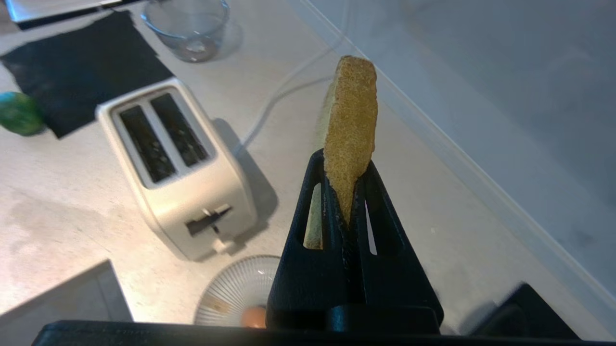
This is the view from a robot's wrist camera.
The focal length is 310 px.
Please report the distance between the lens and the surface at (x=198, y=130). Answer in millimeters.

409

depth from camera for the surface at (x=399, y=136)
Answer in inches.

25.3

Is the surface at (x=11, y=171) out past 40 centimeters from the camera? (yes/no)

yes

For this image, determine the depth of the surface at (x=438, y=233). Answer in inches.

21.4

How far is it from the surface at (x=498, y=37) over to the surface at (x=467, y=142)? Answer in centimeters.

19.5

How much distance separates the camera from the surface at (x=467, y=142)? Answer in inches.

22.9

